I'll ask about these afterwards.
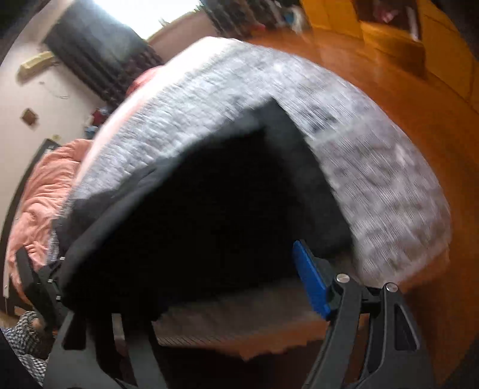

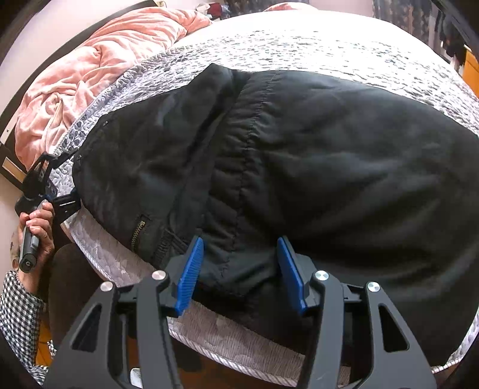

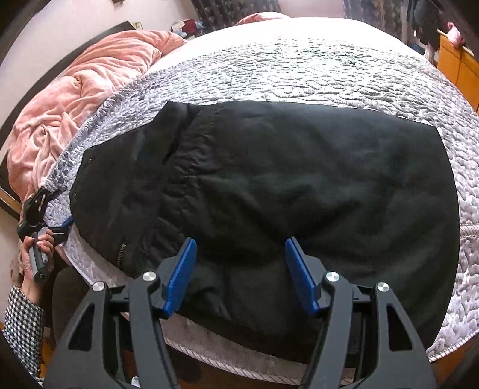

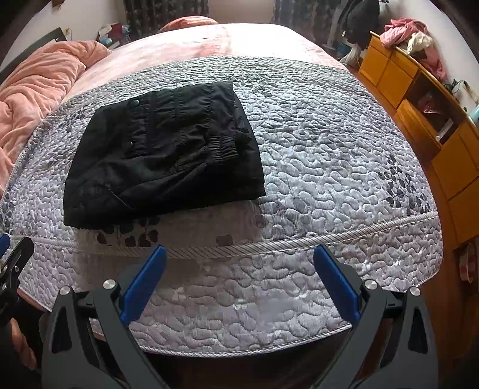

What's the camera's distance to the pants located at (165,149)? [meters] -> Estimated at 0.220 meters.
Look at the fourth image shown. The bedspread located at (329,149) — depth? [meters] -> Roughly 0.317 meters from the viewpoint.
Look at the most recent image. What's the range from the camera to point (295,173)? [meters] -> Approximately 0.292 meters.
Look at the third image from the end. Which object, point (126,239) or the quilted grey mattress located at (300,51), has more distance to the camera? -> It would be the quilted grey mattress located at (300,51).
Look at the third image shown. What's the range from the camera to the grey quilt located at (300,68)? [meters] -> About 0.288 meters.
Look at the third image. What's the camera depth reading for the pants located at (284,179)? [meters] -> Looks like 0.132 meters.
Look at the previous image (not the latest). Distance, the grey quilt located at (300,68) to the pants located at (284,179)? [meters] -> 0.300 meters or so.
